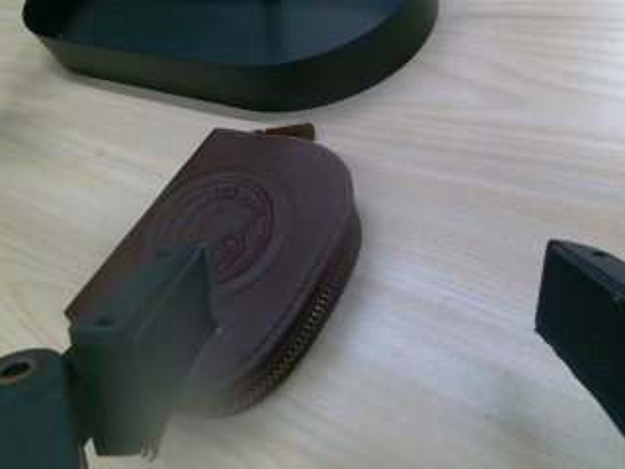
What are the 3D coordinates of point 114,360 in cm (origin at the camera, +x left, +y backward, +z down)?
(2.9, -6.5, 1.9)

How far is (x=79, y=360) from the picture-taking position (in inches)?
2.57

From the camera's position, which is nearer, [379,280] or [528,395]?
[528,395]

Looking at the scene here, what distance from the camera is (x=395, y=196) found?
0.585 feet

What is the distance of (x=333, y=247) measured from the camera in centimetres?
14.5

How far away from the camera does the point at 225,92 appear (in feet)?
0.742

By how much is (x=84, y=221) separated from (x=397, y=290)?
0.161 meters

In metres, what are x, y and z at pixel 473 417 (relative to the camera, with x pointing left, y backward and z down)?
(-0.050, -0.130, 0.057)

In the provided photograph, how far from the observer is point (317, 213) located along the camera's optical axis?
6.04 inches

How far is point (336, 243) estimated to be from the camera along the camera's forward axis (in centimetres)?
14.7

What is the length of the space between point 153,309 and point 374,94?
0.172 meters

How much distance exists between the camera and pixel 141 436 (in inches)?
2.73

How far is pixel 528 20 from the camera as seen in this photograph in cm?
21.0

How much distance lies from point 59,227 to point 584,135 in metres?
0.249

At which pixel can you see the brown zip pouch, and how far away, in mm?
[245,255], 151 mm

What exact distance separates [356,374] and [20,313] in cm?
15.7

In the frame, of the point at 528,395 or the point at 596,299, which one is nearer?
the point at 596,299

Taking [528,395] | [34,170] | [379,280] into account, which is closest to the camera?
[528,395]
